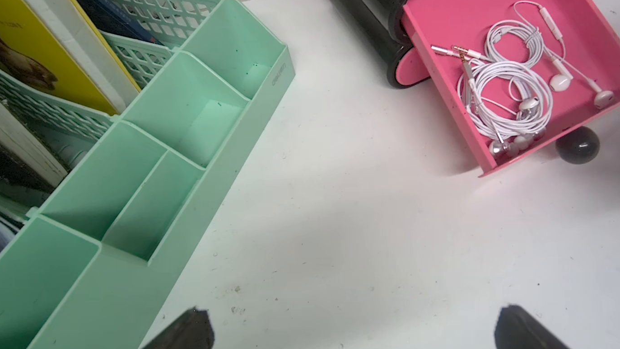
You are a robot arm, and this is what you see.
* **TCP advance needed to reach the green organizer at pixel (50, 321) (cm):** 4.9
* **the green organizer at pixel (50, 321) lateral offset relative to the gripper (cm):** left: 17.1
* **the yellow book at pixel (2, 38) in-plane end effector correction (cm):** left: 32.1, up: 4.7
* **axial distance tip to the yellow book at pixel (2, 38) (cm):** 22.9
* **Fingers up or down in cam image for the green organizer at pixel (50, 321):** down
